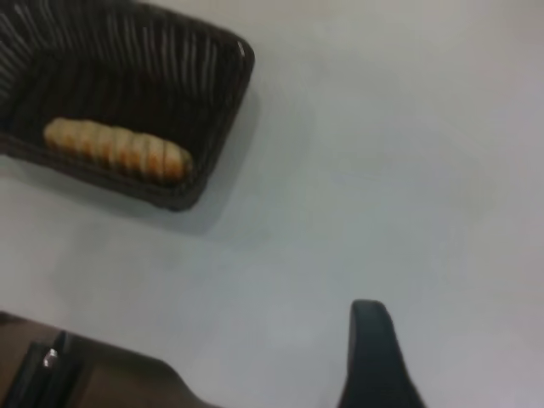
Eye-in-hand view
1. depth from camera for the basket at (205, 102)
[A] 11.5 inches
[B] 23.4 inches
B
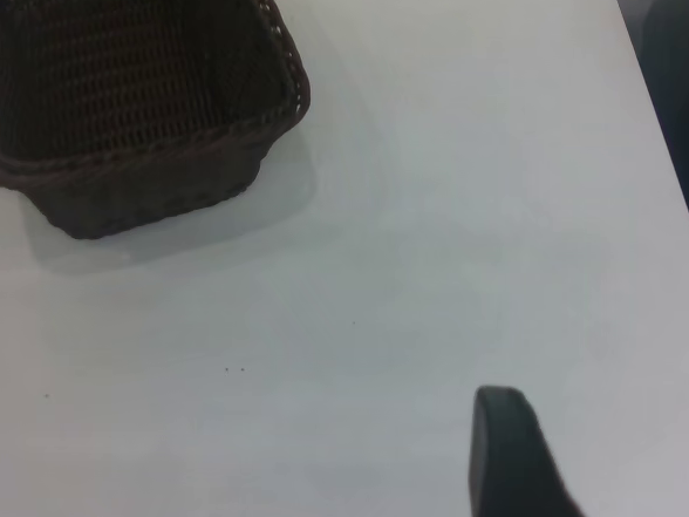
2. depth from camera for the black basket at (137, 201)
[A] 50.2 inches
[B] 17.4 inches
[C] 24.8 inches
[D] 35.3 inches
B
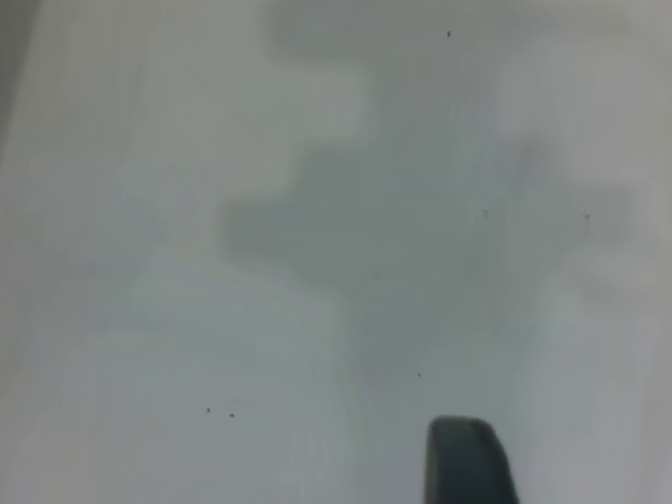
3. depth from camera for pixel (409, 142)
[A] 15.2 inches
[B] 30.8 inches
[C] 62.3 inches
A
